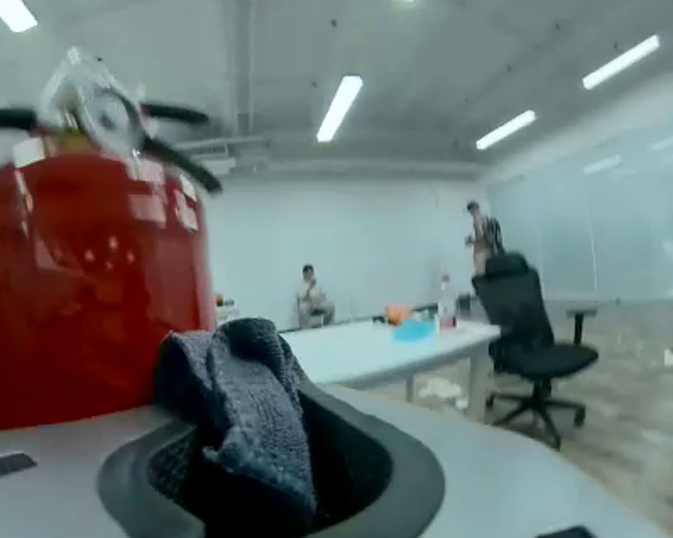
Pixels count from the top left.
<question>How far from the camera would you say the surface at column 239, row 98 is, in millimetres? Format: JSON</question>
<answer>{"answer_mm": 2884}</answer>
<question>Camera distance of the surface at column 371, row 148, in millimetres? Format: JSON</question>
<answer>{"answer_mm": 4448}</answer>
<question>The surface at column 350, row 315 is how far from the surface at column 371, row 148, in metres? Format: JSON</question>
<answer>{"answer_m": 3.065}</answer>
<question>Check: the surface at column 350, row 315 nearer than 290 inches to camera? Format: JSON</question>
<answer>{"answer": true}</answer>
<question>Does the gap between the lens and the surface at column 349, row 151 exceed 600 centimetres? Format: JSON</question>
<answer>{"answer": false}</answer>
